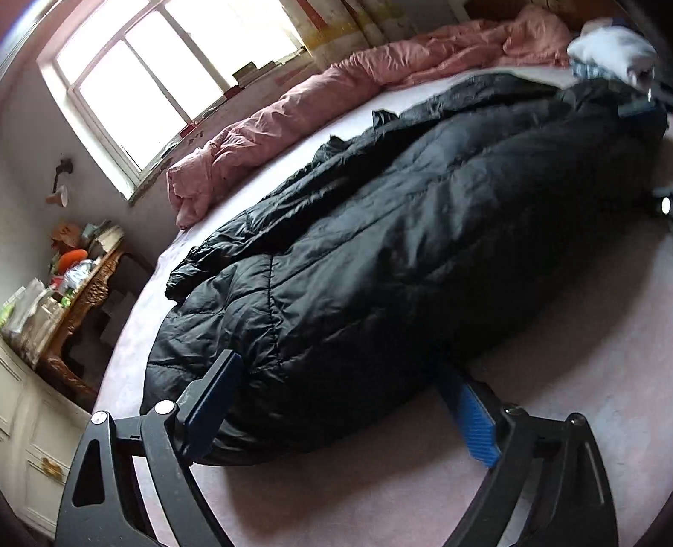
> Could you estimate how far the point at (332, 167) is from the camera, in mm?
173
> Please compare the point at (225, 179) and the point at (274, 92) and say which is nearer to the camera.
point at (225, 179)
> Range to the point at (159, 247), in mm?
1239
